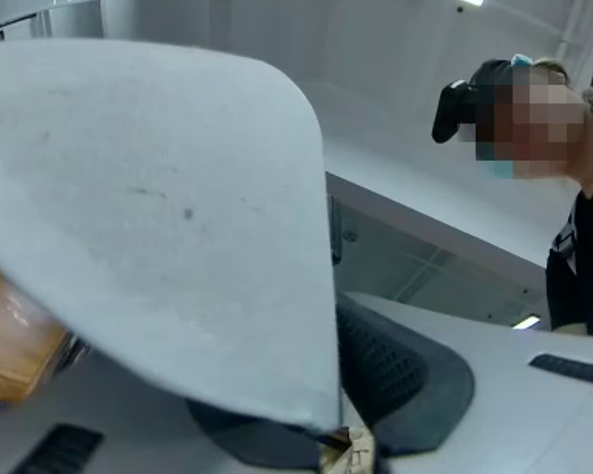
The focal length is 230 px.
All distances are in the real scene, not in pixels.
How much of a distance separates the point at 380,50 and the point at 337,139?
1120 mm

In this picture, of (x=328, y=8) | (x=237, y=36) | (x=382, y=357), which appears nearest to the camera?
(x=382, y=357)

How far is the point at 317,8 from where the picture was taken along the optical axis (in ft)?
5.227

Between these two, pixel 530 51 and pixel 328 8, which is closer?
pixel 530 51

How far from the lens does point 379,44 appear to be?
1599 mm

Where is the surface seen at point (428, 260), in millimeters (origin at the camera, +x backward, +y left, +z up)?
(-2742, -1660, -359)

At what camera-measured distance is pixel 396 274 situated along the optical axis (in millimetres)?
3185

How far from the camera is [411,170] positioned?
1.459 m

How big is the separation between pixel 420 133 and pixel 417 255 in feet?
5.205

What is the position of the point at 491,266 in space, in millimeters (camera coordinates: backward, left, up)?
(-1169, -1174, -245)

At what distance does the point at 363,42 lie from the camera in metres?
1.658

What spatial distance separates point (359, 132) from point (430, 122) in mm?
857

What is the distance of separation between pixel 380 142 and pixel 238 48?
2.264 metres

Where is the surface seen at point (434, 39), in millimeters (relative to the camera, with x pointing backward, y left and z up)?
(-1319, -1187, 1674)

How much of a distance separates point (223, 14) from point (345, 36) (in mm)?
1705

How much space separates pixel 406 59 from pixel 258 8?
180.0 cm

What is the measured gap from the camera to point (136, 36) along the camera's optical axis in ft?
7.338

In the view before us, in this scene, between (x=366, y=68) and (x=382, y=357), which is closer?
(x=382, y=357)

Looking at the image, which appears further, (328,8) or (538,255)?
(328,8)

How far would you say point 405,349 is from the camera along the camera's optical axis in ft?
0.223

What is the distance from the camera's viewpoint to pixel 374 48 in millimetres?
1650

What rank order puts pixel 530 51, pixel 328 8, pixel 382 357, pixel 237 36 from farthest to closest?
pixel 237 36 > pixel 328 8 > pixel 530 51 > pixel 382 357

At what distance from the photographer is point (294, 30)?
186.2cm
